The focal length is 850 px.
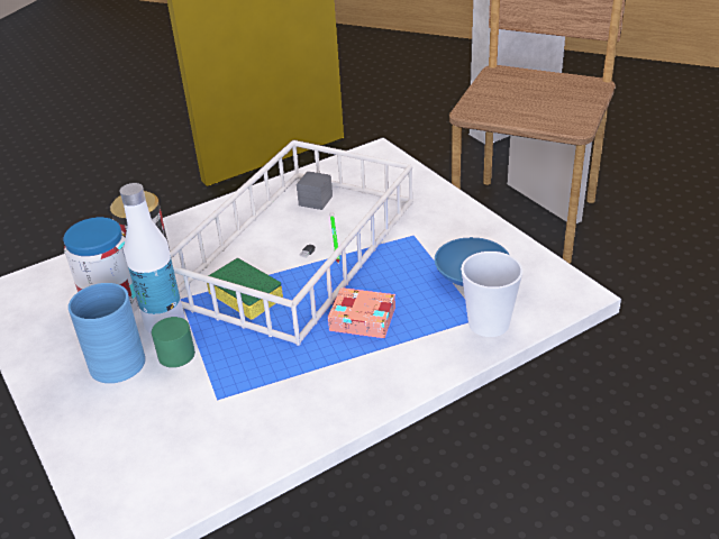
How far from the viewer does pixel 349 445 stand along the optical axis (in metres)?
1.06

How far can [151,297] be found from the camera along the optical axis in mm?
1193

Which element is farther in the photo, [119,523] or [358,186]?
[358,186]

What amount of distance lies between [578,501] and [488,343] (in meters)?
0.99

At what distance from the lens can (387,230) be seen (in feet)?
4.59

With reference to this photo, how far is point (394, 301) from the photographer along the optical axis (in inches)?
49.08

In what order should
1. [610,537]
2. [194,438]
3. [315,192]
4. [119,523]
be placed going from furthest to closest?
[610,537] > [315,192] > [194,438] > [119,523]

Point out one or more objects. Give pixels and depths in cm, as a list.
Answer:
- cube (315, 190): 145.6 cm
- mug (107, 335): 111.1 cm
- cup (488, 301): 114.7 cm
- cylinder (173, 341): 115.1 cm

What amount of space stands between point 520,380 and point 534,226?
2.462 feet

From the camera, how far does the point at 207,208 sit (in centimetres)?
150.1

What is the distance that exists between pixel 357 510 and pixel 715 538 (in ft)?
2.66

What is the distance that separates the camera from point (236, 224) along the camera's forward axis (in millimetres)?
1414

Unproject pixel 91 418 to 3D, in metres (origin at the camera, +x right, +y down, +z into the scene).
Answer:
(-0.351, 0.195, 1.112)

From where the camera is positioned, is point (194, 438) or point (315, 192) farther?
point (315, 192)

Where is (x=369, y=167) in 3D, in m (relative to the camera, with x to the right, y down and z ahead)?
(0.018, -0.190, 1.584)

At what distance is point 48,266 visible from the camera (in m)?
1.39

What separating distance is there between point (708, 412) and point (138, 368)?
5.271 ft

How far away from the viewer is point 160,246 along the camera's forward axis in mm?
1161
